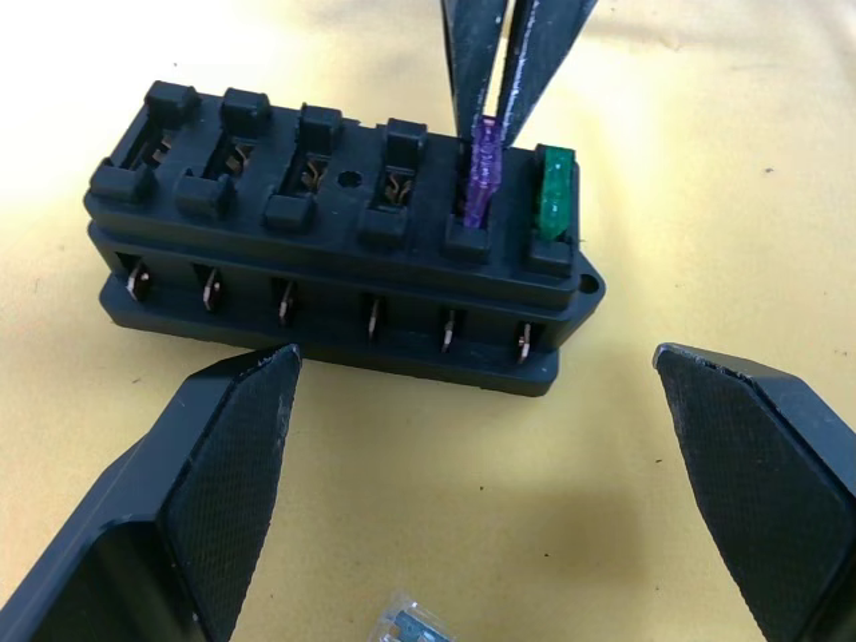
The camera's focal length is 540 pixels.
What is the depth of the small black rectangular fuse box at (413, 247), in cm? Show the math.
True size ≈ 9.9 cm
Edge pixels: (88, 192), (601, 280)
Apparent size = √((601 − 88)² + (280 − 192)²) = 520 px
Depth = focal length × true size ÷ apparent size = 540 × 9.9 ÷ 520 = 10.3 cm
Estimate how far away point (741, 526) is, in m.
0.075
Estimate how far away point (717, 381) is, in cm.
8.0
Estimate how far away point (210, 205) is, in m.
0.092
